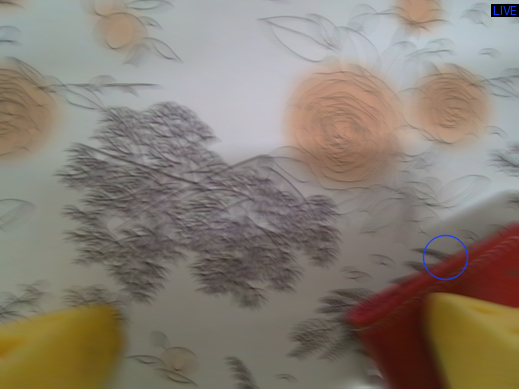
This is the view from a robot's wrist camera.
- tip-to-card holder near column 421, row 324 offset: Right by 4.5 cm, down by 0.4 cm, back by 0.2 cm.
